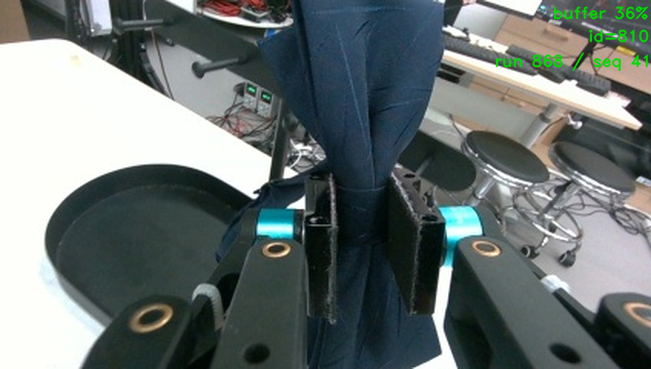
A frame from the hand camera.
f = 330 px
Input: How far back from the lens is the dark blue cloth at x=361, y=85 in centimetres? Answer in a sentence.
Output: It's about 8.2 cm away.
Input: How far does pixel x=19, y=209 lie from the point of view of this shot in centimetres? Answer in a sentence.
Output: It's roughly 29.3 cm from the lens.
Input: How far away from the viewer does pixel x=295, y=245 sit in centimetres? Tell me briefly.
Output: Approximately 6.7 cm.
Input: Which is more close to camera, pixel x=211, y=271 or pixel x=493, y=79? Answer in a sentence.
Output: It looks like pixel x=211, y=271 is nearer.
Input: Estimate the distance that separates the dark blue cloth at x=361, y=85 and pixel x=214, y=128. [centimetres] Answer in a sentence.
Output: It's about 43.0 cm.
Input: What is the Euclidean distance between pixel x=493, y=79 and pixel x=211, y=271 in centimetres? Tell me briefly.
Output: Around 120.3 cm, point to point.
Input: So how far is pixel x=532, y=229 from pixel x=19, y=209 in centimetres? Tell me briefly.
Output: Best guess: 181.2 cm.
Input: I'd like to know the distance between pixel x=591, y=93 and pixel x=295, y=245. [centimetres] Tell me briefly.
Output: Best guess: 167.9 cm.
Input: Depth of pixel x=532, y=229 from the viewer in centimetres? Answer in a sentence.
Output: I'd estimate 158.3 cm.
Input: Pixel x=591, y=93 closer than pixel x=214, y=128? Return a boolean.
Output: False
